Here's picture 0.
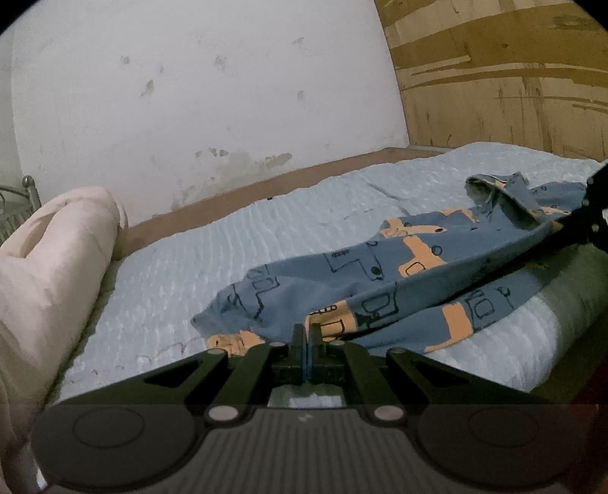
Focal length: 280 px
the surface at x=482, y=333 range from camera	15.1 centimeters.
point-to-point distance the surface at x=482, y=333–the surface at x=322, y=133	148.9 centimeters.
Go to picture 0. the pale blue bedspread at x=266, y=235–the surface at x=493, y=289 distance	36.3 centimeters.
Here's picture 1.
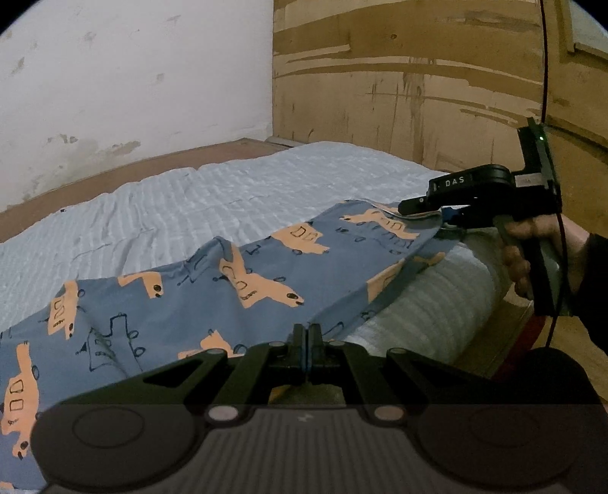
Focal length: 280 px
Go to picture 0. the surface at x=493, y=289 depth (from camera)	16.8 centimeters.
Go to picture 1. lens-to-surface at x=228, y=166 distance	57.3 centimeters.
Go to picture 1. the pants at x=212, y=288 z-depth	23.0 centimeters.
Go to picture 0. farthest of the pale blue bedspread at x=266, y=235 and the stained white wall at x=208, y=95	The stained white wall.
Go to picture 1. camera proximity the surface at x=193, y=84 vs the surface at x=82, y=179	The surface at x=82, y=179.
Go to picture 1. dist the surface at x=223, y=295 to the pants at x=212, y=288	1.4 centimeters.
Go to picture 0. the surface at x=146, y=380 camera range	7.0 centimeters.
